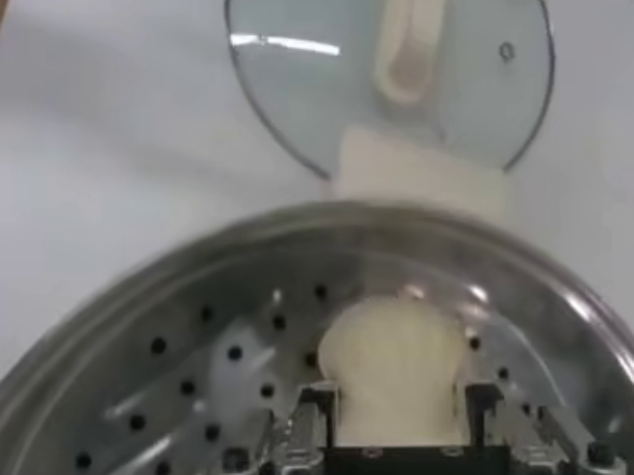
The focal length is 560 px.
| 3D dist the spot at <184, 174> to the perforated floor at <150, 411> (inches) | 8 |
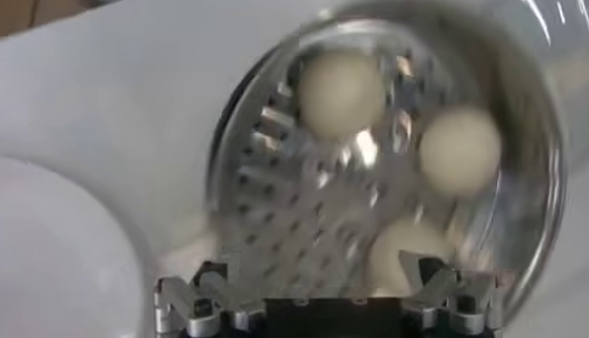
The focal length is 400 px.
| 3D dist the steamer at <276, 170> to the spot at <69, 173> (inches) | 10 |
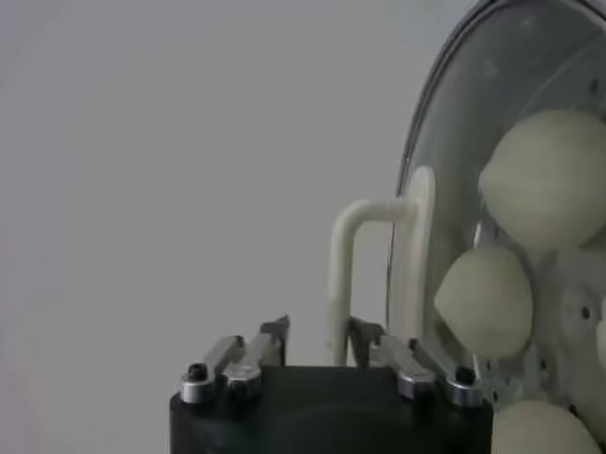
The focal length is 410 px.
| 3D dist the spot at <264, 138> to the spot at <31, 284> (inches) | 14 |
